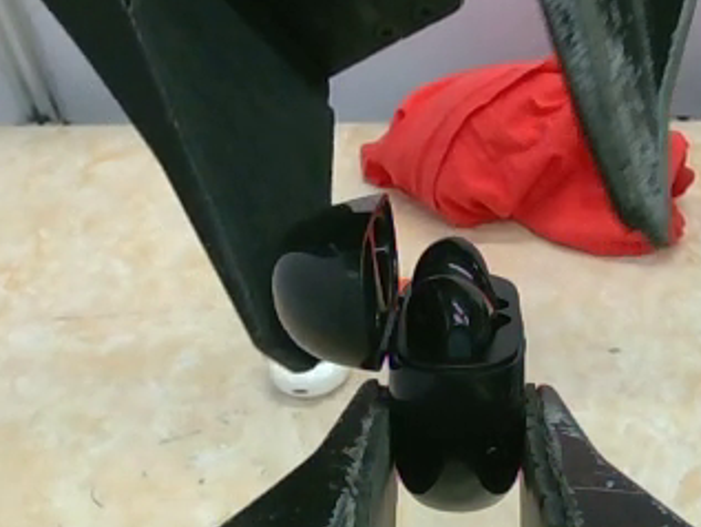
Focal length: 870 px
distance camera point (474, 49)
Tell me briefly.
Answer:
The scene depth at point (474, 49) is 77.6 cm.
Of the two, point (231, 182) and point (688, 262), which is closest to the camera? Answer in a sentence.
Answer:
Of point (231, 182) and point (688, 262), the one in front from the camera's view is point (231, 182).
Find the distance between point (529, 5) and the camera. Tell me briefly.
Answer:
The z-distance from the camera to point (529, 5) is 74.2 cm.
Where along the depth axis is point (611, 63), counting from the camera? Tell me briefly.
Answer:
Measured from the camera, point (611, 63) is 11.6 cm away.
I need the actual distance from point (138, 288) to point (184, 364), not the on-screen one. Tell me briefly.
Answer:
The distance from point (138, 288) to point (184, 364) is 9.9 cm.
